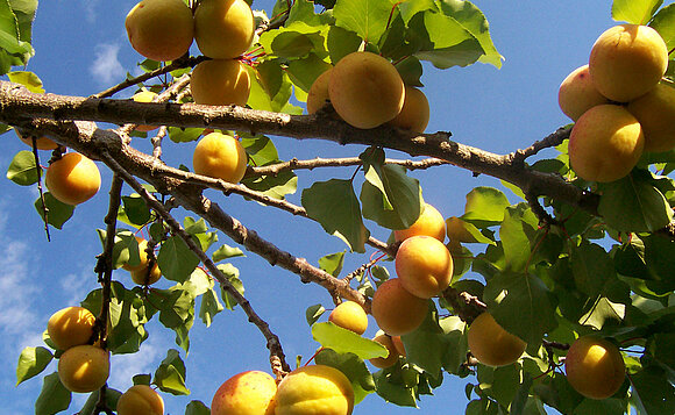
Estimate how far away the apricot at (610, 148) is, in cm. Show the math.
Opposite edges: (606, 104), (606, 182)
Physical size ≈ 5.0 cm
Size in the image = 182 - 104 = 78 px
Focal length ≈ 560 px
Distance = focal length × physical size / size in the image = 560 × 5.0 / 78 = 35.9 cm
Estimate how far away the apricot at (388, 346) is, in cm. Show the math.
Opposite edges: (383, 333), (383, 369)
Physical size ≈ 3.7 cm
Size in the image = 369 - 333 = 36 px
Distance = focal length × physical size / size in the image = 560 × 3.7 / 36 = 57.6 cm
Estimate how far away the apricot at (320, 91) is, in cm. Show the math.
Opposite edges: (331, 68), (309, 114)
Physical size ≈ 3.9 cm
Size in the image = √((331 - 309)² + (114 - 68)²) = 51 px
Distance = focal length × physical size / size in the image = 560 × 3.9 / 51 = 42.8 cm
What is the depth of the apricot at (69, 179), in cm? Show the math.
Opposite edges: (44, 179), (101, 179)
Physical size ≈ 5.7 cm
Size in the image = 101 - 44 = 57 px
Distance = focal length × physical size / size in the image = 560 × 5.7 / 57 = 56.0 cm
